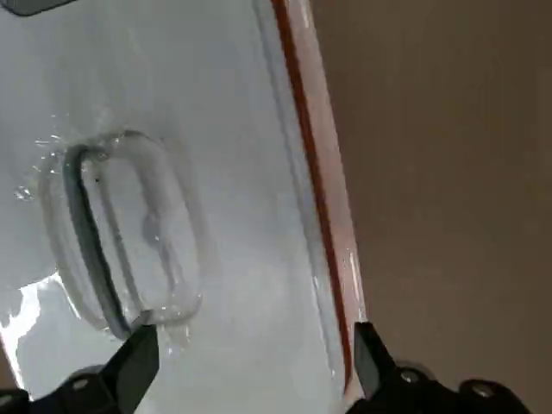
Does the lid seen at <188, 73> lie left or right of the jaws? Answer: left
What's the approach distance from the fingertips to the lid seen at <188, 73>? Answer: 4.5 centimeters
